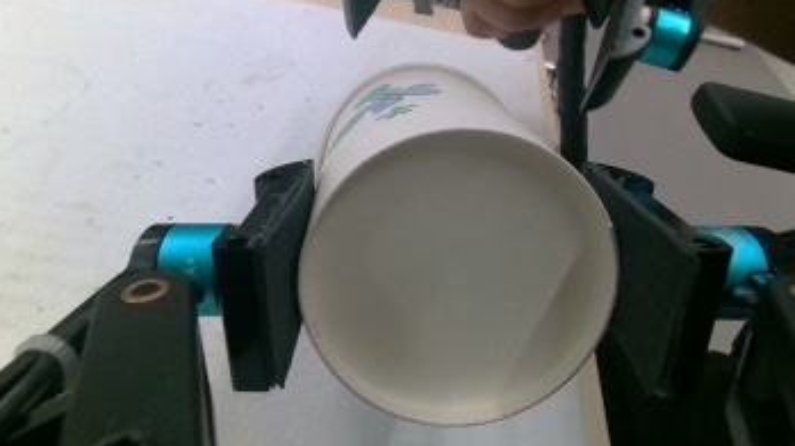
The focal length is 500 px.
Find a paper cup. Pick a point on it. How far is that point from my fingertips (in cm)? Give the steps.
Where the fingertips would meet: pixel (445, 225), depth: about 11.4 cm
Paper cup: pixel (459, 262), depth: about 7.7 cm
Forward = object depth - fingertip depth = 7.7 - 11.4 = -3.7 cm
Right of the fingertips: about -0.1 cm
Down from the fingertips: about 0.4 cm
Straight-line distance = sqrt(forward^2 + right^2 + down^2) = sqrt((-3.7)^2 + (-0.1)^2 + 0.4^2) = 3.7 cm
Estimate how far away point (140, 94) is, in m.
0.319
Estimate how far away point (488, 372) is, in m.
0.085
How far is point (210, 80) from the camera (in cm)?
34.2
